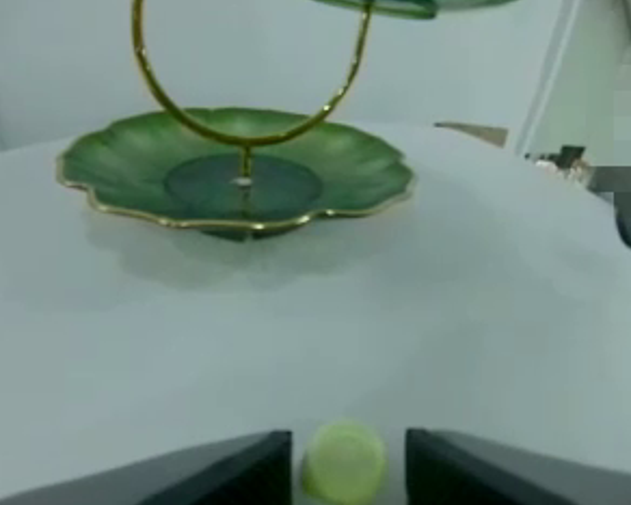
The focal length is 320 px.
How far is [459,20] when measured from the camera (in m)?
0.785

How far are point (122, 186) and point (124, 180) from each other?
16 millimetres

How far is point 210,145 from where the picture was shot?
0.297 metres

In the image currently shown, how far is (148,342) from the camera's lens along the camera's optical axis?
13.9 cm

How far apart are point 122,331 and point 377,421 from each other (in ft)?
0.404

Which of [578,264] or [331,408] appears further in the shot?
[578,264]

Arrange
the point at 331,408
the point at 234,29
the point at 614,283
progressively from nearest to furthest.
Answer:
the point at 331,408 < the point at 614,283 < the point at 234,29

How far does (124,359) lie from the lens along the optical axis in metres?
0.129

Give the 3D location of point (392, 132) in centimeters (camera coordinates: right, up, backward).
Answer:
(13.0, 20.8, -53.7)

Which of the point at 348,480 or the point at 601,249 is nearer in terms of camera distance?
the point at 348,480

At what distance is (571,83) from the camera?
208.6 cm

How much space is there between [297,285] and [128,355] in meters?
0.093

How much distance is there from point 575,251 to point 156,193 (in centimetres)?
37.6

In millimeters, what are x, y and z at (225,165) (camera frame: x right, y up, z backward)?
(-77, 75, -274)

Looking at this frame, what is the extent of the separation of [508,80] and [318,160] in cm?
131.1

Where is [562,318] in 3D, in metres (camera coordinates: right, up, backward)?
(0.168, -0.043, -0.184)

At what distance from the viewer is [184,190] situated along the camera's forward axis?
8.89 inches

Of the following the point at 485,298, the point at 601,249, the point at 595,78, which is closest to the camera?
the point at 485,298

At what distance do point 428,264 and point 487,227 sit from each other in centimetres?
10.7

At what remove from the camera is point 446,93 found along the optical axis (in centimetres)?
92.8

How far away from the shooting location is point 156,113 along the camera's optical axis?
0.281 meters

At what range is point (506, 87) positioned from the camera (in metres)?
1.148
